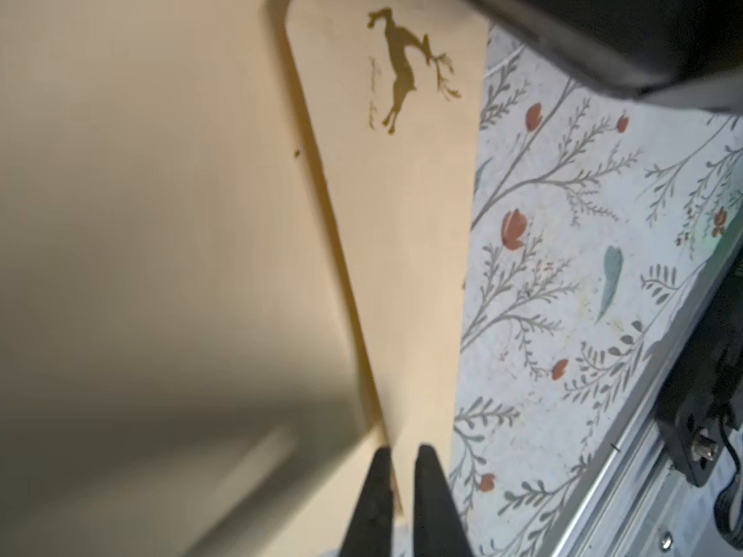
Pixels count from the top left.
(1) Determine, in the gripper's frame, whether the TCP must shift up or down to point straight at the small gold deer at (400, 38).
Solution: up
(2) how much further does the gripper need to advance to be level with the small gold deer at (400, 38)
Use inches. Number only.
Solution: 1.8
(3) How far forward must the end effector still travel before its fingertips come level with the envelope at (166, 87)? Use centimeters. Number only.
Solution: 1.6
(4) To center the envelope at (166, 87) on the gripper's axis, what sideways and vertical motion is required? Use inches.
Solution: left: 1.6, up: 2.9
